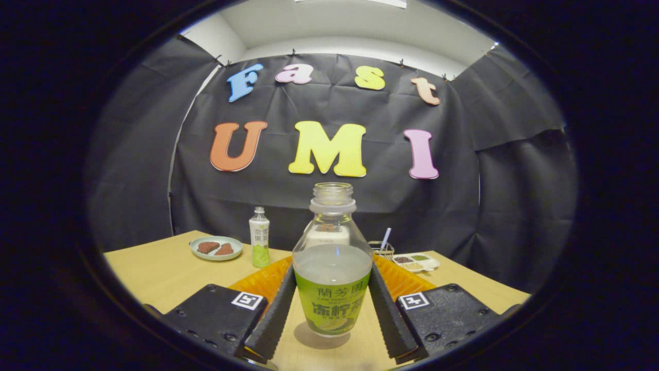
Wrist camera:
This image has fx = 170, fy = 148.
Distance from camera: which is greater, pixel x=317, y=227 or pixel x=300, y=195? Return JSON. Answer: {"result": "pixel x=300, y=195"}
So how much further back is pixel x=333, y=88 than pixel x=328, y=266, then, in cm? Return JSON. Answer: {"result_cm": 65.0}
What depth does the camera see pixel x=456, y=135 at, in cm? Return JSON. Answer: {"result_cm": 73.2}
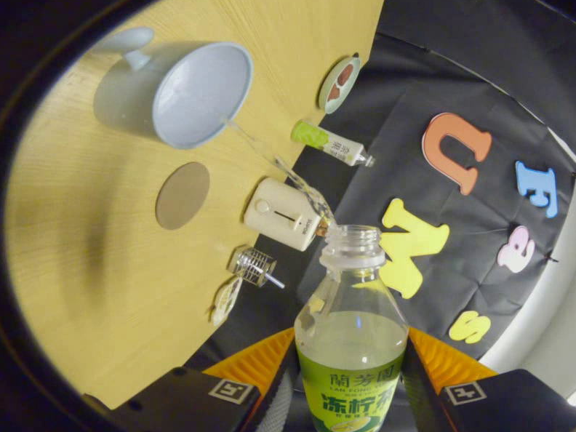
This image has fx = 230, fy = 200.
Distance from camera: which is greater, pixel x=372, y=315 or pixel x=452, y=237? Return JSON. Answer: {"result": "pixel x=452, y=237"}
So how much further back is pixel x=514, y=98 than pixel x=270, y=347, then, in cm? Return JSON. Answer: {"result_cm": 43.9}
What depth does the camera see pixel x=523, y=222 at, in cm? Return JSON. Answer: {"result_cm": 64.9}
